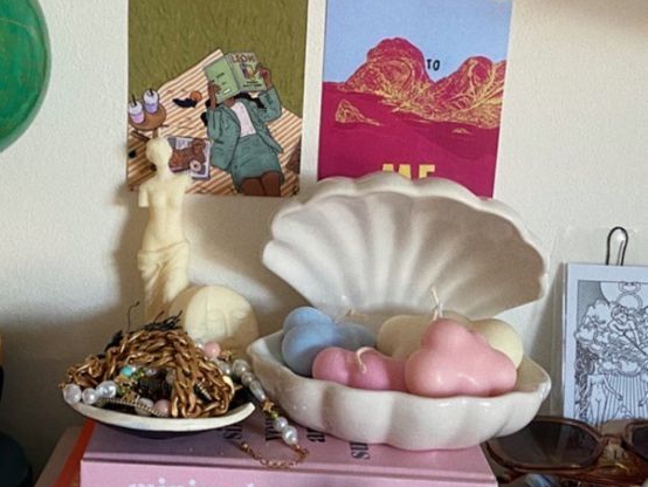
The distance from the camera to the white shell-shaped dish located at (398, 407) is 73.6 centimetres.
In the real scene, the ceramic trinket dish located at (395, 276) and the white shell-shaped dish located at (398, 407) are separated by 12.2 centimetres, point to point.
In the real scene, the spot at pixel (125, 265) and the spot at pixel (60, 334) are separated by 5.8 centimetres, point to point.
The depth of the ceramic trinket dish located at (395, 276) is 84.0 centimetres.
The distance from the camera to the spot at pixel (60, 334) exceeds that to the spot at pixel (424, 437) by 14.5 centimetres.
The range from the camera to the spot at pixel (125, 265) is 87.2 centimetres.
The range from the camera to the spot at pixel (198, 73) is 83.8 centimetres.
